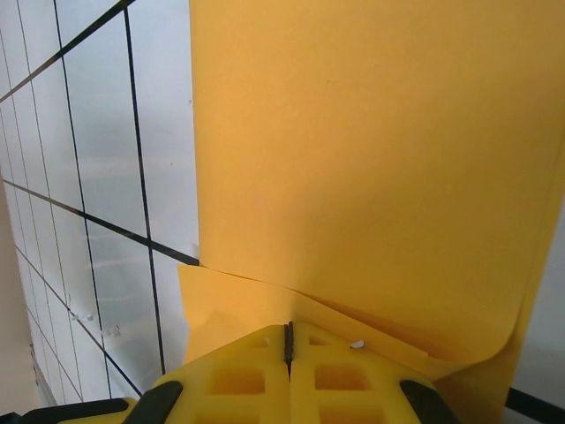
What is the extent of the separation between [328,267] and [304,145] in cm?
3.0

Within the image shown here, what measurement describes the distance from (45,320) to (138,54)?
42.7 cm

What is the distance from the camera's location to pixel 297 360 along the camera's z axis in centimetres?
7.0

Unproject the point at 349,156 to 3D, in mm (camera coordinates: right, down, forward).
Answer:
(14, -13, 75)

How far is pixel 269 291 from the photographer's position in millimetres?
100

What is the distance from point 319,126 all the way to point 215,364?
2.18 inches

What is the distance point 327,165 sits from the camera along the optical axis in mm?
79

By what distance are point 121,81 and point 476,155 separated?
149 millimetres

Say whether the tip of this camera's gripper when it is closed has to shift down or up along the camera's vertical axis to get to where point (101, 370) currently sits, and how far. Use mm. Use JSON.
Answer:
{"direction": "down", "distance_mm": 85}

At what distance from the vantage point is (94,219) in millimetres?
213

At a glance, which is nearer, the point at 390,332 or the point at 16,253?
the point at 390,332

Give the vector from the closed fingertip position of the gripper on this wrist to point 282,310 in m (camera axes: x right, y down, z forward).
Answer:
(-0.002, -0.008, 0.004)

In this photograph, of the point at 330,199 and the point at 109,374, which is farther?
the point at 109,374

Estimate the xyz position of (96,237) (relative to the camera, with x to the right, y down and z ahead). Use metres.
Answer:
(-0.116, 0.013, 0.217)

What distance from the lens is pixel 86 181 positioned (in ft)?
0.696

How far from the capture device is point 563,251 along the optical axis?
1.99 inches

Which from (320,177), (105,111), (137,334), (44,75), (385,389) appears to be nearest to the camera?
(385,389)

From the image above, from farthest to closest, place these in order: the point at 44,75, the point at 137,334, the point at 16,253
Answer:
the point at 16,253, the point at 44,75, the point at 137,334

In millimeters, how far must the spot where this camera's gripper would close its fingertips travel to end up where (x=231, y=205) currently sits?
44

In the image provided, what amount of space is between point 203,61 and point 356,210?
6.8cm

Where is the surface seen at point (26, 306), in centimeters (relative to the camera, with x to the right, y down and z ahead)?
(-43.7, 15.5, 58.8)

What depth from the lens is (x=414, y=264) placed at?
68 millimetres

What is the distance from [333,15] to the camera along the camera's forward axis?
2.81 inches

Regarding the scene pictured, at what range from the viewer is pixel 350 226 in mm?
78

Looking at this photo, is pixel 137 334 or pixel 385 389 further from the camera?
pixel 137 334

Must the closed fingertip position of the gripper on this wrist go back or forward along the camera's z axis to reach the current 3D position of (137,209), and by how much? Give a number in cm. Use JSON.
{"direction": "forward", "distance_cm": 6.9}

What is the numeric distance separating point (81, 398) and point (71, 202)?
8.66 inches
